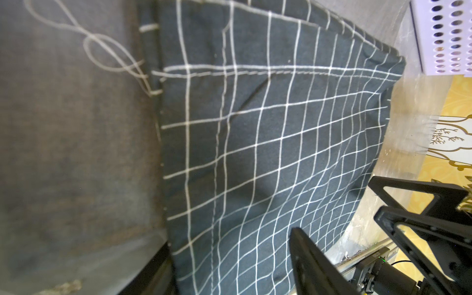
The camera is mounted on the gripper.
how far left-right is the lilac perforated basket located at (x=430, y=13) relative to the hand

Approximately 24 centimeters right.

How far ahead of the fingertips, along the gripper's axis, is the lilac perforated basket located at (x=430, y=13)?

19 centimeters more.

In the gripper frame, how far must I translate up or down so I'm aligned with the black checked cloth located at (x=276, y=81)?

You'd move 8 centimeters up.

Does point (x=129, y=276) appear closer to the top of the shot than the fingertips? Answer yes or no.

No.

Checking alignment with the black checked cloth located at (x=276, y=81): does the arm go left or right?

Should be right.

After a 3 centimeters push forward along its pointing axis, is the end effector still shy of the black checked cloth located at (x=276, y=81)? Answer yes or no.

No.

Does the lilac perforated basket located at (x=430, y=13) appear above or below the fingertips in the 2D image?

The lilac perforated basket located at (x=430, y=13) appears above the fingertips in the 2D image.

